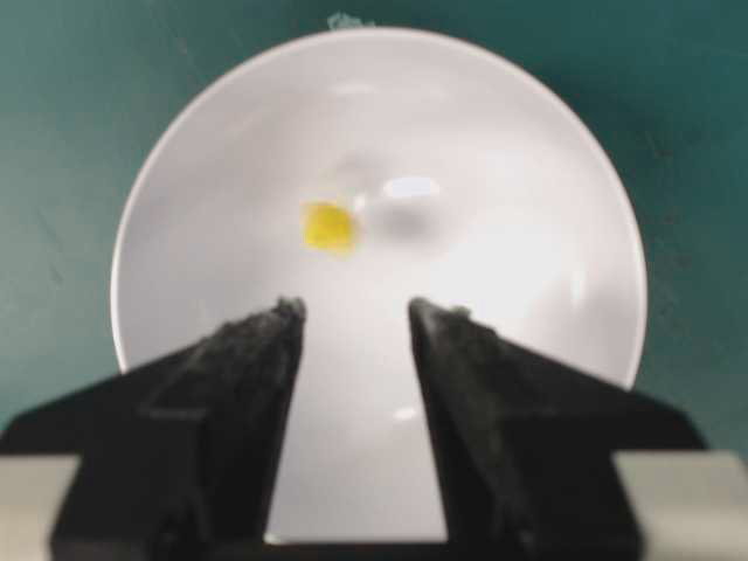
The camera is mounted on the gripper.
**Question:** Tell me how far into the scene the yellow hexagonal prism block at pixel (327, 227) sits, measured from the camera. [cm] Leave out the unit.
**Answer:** 26.6

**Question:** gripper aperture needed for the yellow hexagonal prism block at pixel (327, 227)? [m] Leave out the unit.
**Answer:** 0.018

